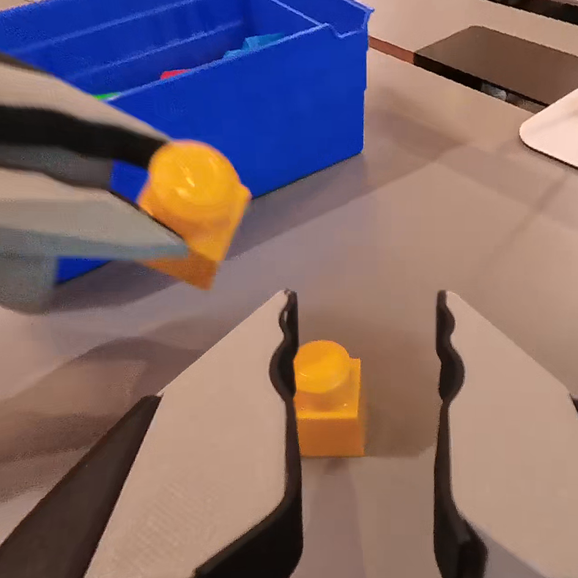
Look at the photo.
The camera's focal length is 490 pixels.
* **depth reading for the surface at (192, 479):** 3.0 inches
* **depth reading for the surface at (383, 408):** 9.5 inches
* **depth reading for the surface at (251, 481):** 2.9 inches
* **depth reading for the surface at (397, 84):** 19.3 inches
